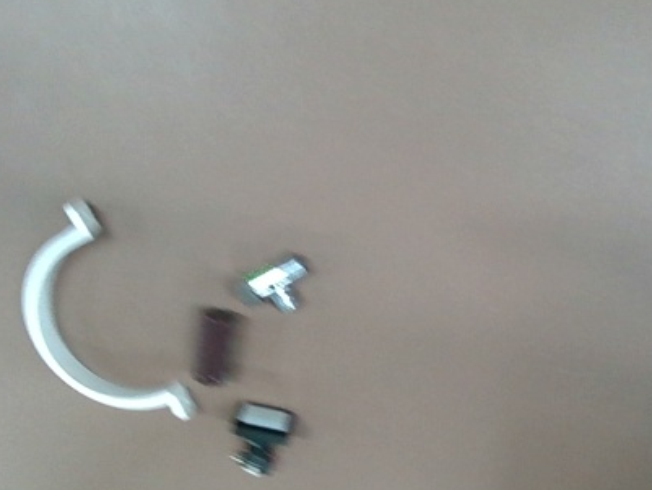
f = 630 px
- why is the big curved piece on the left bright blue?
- it isn't blue, the curved piece on the left is white.
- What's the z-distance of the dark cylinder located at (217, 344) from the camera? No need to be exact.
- 53 cm
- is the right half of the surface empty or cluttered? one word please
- empty
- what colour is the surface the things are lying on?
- greyish brown
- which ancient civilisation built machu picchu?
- the inca
